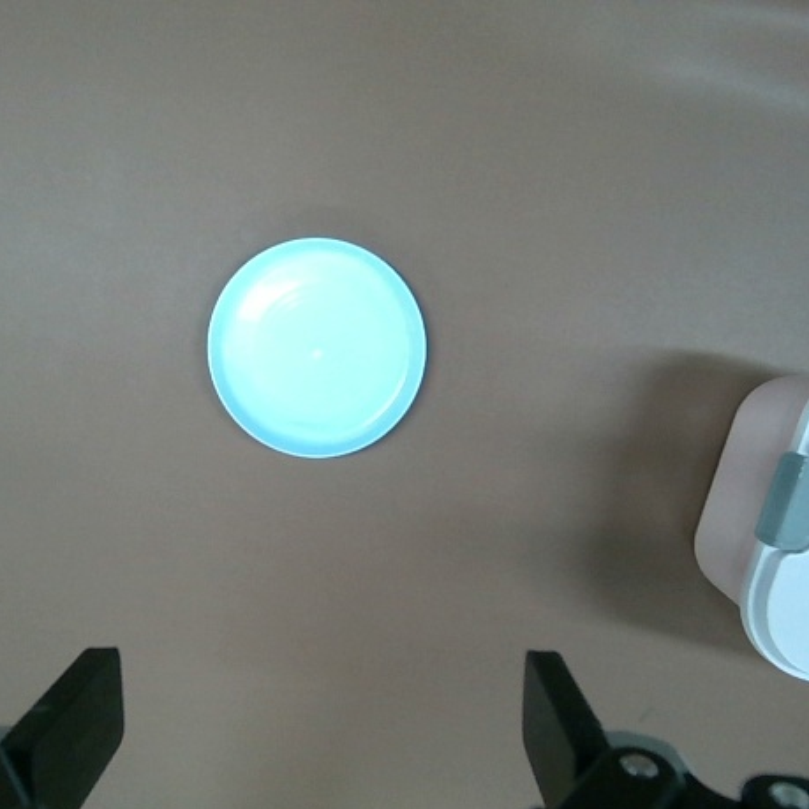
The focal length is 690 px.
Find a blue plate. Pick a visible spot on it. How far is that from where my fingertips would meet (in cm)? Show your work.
Where the fingertips would meet: at (322, 689), depth ≈ 16.4 cm
Blue plate: at (318, 333), depth ≈ 58.7 cm
Ahead = object depth − fingertip depth = 58.7 − 16.4 = 42.3 cm
Right of the fingertips ≈ -3.0 cm
Down from the fingertips ≈ -14.5 cm
Straight-line distance = √(ahead² + right² + down²) = √(42.3² + (-3.0)² + (-14.5)²) = 44.8 cm
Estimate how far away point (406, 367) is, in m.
0.589
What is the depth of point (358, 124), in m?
0.574
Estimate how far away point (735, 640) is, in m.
0.633
